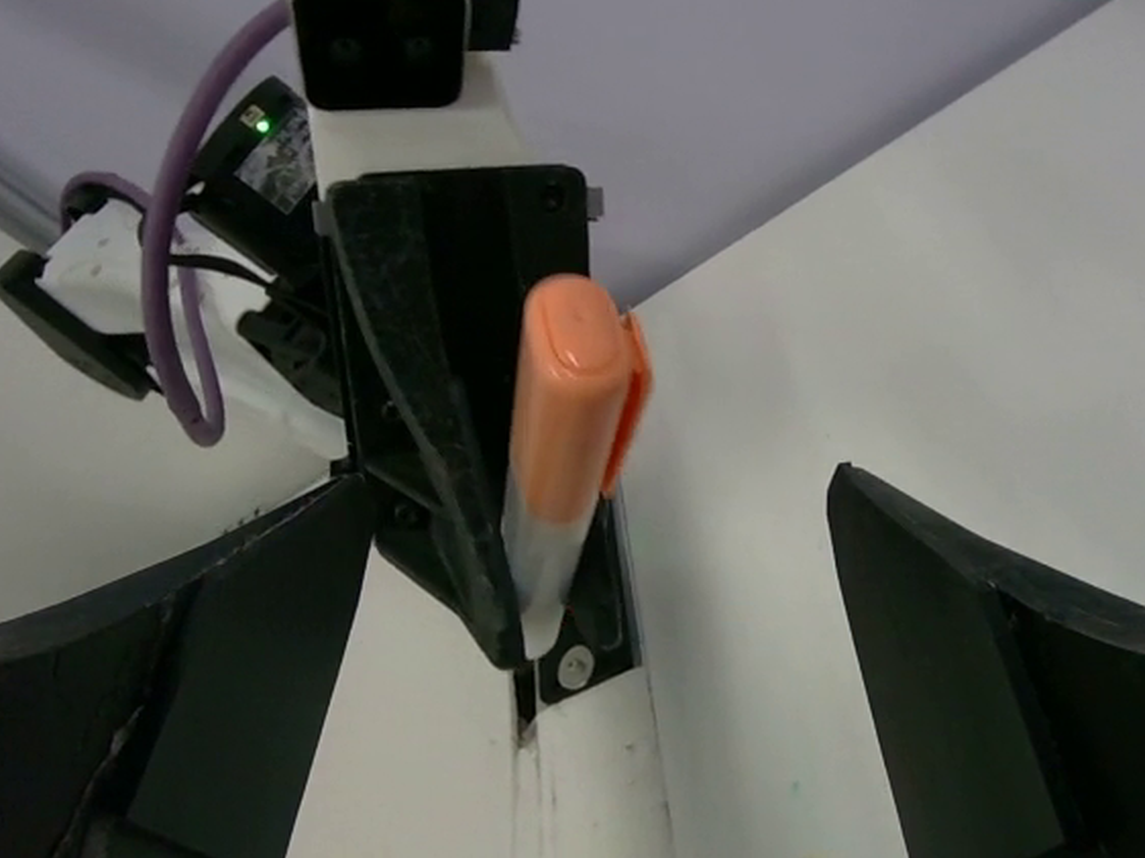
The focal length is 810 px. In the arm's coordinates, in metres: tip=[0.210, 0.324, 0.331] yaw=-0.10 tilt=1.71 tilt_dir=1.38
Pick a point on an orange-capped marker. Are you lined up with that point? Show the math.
Orange-capped marker: at (585, 367)
Where the gripper would land if lowered straight down: (599, 487)
Error right in the image ≈ 0.016 m
Error up in the image ≈ -0.003 m
Image right, in the arm's axes = (cos(yaw), sin(yaw)) = (cos(-0.10), sin(-0.10)) = (0.995, -0.100)
Image up, in the arm's axes = (-sin(yaw), cos(yaw)) = (0.100, 0.995)
Move = error right × image right + error up × image up = 0.016 × (0.995, -0.100) + (-0.003) × (0.100, 0.995) = (0.016, -0.005) m
Goal = tip + move = (0.210, 0.324) + (0.016, -0.005) = (0.226, 0.319) m
Length of the move = √(0.016² + (-0.005)²) = 0.017 m
Lined up (within 0.02 m)? 0.017 < 0.02, so yes
